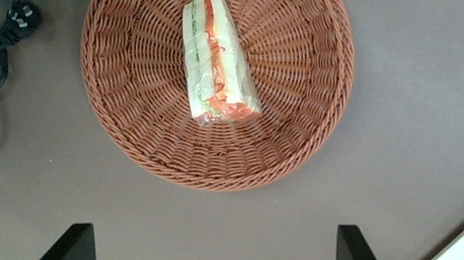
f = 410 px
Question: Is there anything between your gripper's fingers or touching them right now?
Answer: No, my gripper is open and isn't holding or touching any object.

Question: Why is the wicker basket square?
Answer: The wicker basket isn't square; it's round.

Question: How much does the wrist need to advance for the fingertips to be even with the basket at (310, 116) in centimeters? Digits only.
Answer: 30.4

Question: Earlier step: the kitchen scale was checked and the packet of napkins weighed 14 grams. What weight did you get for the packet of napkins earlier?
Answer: 14 grams

Question: How much approach distance remains between the fingertips and the sandwich at (216, 60) in centimeters? Digits only.
Answer: 24.0

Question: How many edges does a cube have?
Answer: A cube has twelve edges.

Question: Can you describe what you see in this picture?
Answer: A wrapped sandwich lies in a round brown wicker basket on a plain grey surface, with a dark object at the upper left and two black gripper tips at the bottom.

